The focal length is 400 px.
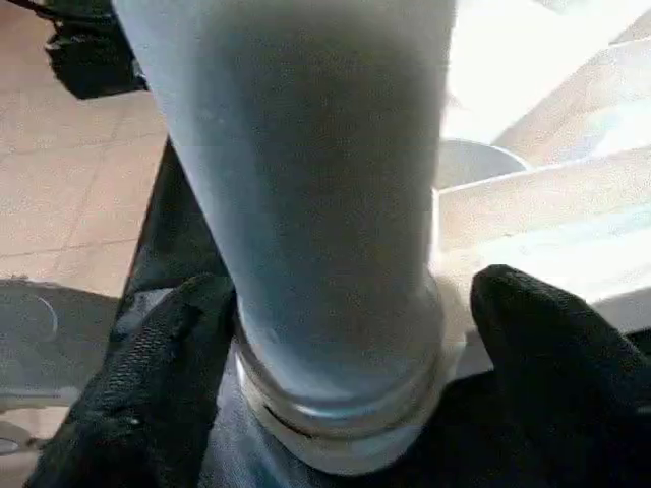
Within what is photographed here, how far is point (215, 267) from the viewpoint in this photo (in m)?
0.179

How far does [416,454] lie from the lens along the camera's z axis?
126 mm

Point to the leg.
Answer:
(306,183)

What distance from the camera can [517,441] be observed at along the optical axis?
12.5cm
